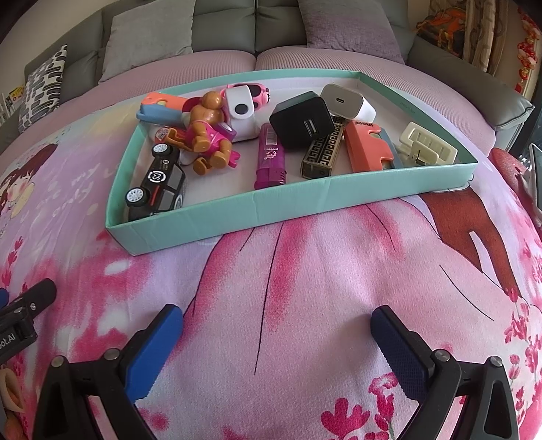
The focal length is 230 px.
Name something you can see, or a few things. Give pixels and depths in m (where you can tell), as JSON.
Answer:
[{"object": "red stand", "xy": [508, 168]}, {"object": "purple lighter", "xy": [268, 156], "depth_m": 0.155}, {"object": "white charger", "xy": [344, 101], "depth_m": 0.171}, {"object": "orange case", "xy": [365, 145], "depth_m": 0.149}, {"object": "black charger", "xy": [302, 123], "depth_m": 0.153}, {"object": "black toy car", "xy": [157, 186], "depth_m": 0.118}]

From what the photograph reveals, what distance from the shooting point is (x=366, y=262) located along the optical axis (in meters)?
0.116

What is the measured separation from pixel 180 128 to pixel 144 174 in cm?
5.2

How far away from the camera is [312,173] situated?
0.151m

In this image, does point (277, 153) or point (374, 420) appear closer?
point (374, 420)

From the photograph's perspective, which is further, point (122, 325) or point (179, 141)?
point (179, 141)

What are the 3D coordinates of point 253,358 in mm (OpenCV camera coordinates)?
(-8, 62, 88)

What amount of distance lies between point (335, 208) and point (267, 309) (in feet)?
0.242

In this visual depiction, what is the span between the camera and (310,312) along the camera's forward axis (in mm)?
101

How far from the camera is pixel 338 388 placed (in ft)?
0.250

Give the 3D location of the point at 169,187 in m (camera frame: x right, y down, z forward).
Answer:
(-0.060, -0.020, 0.123)

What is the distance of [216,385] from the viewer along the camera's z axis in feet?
0.258

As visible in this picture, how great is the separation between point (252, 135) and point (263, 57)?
0.634 metres

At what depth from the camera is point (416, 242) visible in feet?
0.402

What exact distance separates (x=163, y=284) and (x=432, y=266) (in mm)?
160

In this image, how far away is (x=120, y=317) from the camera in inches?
3.85

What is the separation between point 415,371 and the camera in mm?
54

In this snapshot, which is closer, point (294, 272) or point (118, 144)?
point (294, 272)
